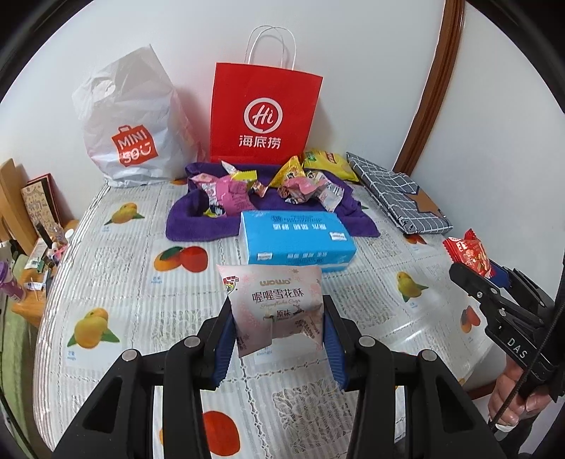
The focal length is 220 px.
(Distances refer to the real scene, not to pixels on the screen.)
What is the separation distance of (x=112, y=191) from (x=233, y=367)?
0.463 m

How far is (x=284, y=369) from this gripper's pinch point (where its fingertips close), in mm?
127

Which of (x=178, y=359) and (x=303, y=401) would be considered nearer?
(x=178, y=359)

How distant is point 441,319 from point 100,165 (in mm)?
751

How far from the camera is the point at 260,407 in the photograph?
175mm

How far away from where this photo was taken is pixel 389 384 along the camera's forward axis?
0.165 ft

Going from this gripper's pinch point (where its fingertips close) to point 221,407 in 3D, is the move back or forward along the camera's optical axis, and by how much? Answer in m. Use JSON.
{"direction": "forward", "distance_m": 0.037}

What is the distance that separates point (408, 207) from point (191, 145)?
573 mm

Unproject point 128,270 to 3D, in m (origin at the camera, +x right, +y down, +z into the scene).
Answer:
(-0.217, 0.037, 0.260)

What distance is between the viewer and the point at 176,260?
29.3 centimetres

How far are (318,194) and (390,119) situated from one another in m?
0.460

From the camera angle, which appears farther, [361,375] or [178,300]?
[178,300]

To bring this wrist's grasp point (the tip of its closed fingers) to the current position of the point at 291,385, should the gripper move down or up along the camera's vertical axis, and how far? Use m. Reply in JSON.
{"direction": "down", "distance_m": 0.116}

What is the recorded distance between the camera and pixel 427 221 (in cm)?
46.8

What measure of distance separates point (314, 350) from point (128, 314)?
0.234m

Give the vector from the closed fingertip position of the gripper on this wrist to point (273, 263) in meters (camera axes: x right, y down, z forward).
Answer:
(-0.006, -0.012, 0.141)

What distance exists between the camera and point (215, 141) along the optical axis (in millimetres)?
432

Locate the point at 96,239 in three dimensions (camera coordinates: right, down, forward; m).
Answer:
(-0.320, -0.009, 0.282)

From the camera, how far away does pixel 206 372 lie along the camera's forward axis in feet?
0.203

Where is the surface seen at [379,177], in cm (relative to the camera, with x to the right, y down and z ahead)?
(32.9, -21.8, 62.4)

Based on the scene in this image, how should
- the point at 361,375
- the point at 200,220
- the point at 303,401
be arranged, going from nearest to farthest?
the point at 361,375, the point at 303,401, the point at 200,220

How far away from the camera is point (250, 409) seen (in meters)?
0.172

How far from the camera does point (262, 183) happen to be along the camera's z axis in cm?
48.1

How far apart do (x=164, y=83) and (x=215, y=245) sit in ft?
1.098

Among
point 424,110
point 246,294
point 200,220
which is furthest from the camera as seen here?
point 424,110

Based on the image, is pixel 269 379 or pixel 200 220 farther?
pixel 200 220

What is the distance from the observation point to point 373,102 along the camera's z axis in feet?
1.714
